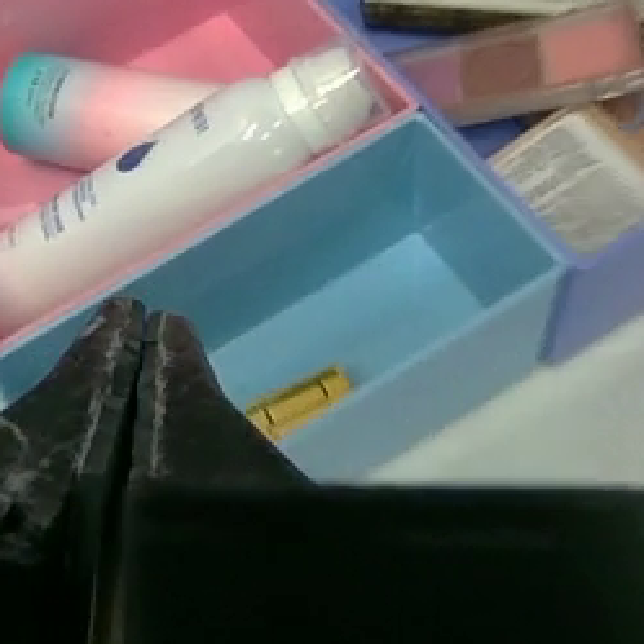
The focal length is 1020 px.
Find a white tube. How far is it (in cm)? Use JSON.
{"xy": [262, 128], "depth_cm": 33.2}
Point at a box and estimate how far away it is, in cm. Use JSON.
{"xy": [386, 270], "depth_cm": 38.3}
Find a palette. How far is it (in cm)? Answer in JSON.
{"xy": [588, 55], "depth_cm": 37.7}
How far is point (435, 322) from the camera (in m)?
0.369
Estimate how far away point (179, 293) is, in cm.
34.1
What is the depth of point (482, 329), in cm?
29.8
